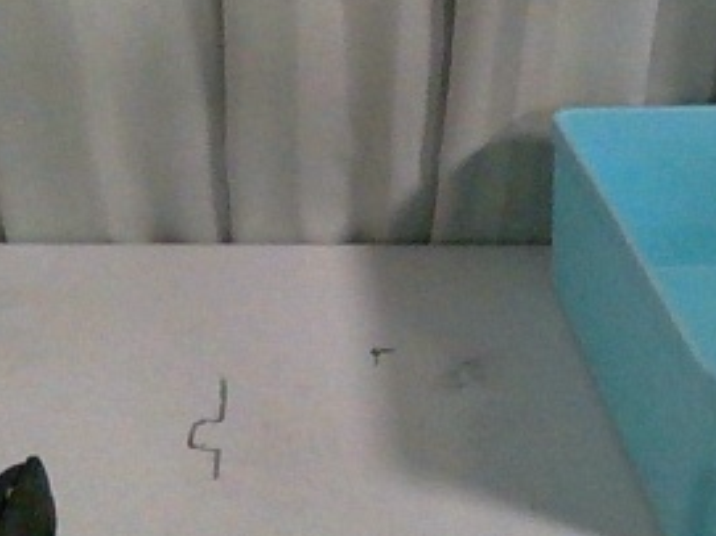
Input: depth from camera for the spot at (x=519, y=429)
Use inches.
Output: 19.7 inches
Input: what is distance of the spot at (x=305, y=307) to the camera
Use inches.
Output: 23.0 inches
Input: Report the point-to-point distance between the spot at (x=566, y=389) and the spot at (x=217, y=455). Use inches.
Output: 6.9 inches
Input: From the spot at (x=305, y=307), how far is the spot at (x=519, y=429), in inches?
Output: 5.7 inches
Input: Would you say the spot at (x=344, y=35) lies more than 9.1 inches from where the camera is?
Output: yep
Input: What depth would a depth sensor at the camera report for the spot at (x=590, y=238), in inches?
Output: 19.9 inches
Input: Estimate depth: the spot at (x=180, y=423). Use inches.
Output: 19.8 inches
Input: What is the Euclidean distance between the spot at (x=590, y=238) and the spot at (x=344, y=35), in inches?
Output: 6.6 inches
